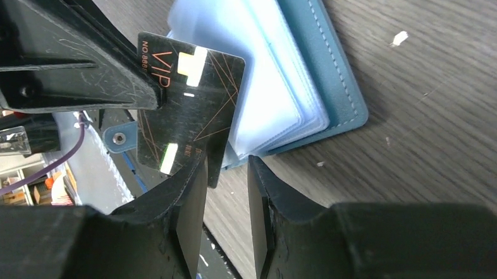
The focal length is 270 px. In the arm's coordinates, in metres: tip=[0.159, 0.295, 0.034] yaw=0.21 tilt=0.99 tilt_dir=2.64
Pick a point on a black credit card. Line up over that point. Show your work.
Black credit card: pixel (191, 112)
Going straight down, the gripper lands at: (235, 155)
Offset right in the image ~ -0.014 m
Offset up in the image ~ 0.025 m
Image right, in the arm's axes = (cos(yaw), sin(yaw)) = (cos(0.21), sin(0.21)) = (0.978, 0.208)
Image up, in the arm's axes = (-sin(yaw), cos(yaw)) = (-0.208, 0.978)
Move = offset right * image right + offset up * image up = -0.014 * (0.978, 0.208) + 0.025 * (-0.208, 0.978) = (-0.019, 0.022) m
New position = tip + move = (0.159, 0.295) + (-0.019, 0.022) = (0.140, 0.317) m
Length of the move = sqrt((-0.019)**2 + 0.022**2) = 0.029 m
Lined up before moving (within 0.02 m)? 0.029 >= 0.02, so no
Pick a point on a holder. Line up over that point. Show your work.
Holder: pixel (315, 71)
Going straight down, the gripper lands at: (235, 155)
Offset right in the image ~ 0.043 m
Offset up in the image ~ 0.050 m
Image right, in the arm's axes = (cos(yaw), sin(yaw)) = (cos(0.21), sin(0.21)) = (0.978, 0.208)
Image up, in the arm's axes = (-sin(yaw), cos(yaw)) = (-0.208, 0.978)
Move = offset right * image right + offset up * image up = 0.043 * (0.978, 0.208) + 0.050 * (-0.208, 0.978) = (0.032, 0.058) m
New position = tip + move = (0.159, 0.295) + (0.032, 0.058) = (0.191, 0.353) m
Length of the move = sqrt(0.032**2 + 0.058**2) = 0.066 m
Lined up before moving (within 0.02 m)? 0.066 >= 0.02, so no
